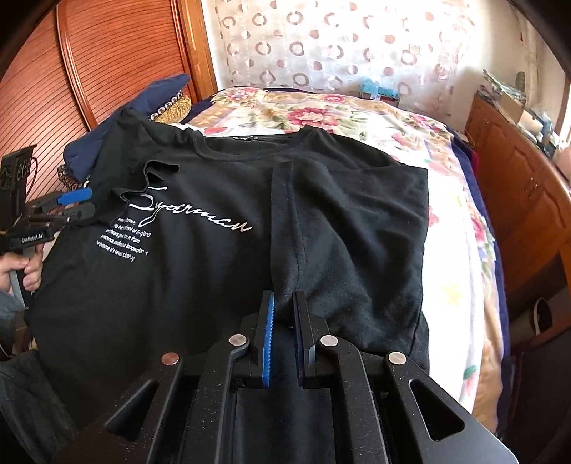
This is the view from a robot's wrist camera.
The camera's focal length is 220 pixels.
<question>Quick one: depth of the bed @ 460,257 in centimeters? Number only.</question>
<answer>16.7</answer>
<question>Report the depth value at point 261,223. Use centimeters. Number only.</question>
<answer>19.9</answer>
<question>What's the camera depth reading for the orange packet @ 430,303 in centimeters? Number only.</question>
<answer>Not visible.</answer>
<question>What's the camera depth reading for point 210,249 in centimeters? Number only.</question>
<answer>18.8</answer>
